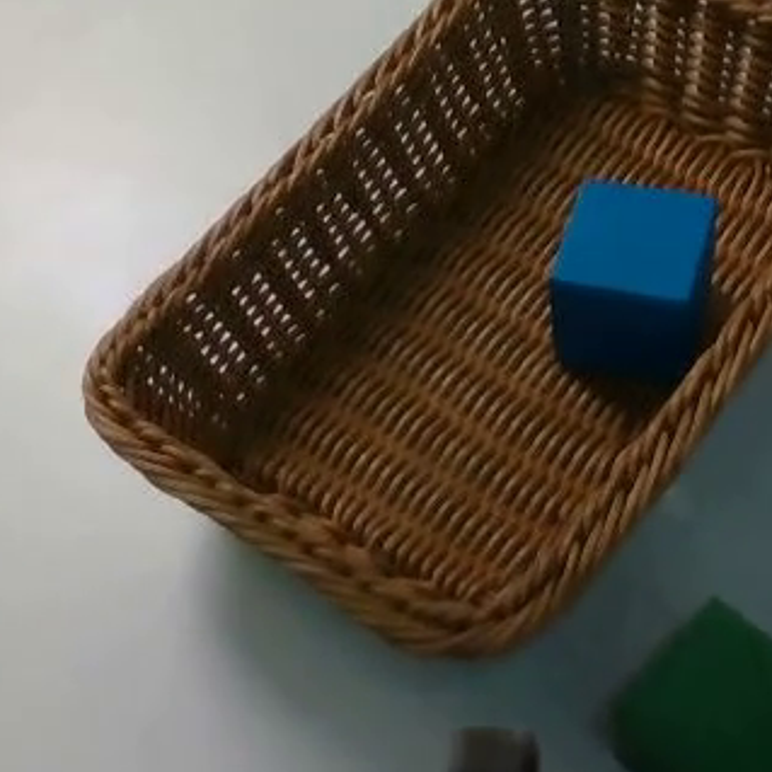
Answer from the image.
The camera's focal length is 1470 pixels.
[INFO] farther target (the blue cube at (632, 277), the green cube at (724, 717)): blue cube
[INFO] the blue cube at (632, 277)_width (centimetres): 5.4
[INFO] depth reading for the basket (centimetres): 45.4
